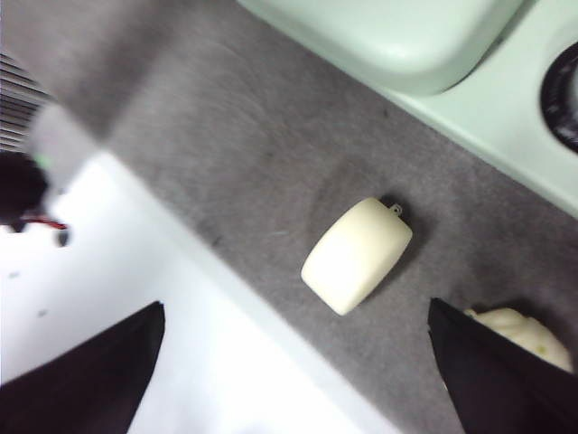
Query: Which has the lower depth value, point (237, 254) or point (542, 369)?
Result: point (542, 369)
Query: Using depth, how far is point (478, 170) from point (480, 287) in cm? Number only.
Result: 6.3
Query: Which is the more distant of point (245, 84) and point (478, 170)?
Result: point (245, 84)
Query: How far does point (480, 287) lie from the point of view of this shot in cm? Number only.
Result: 21.7
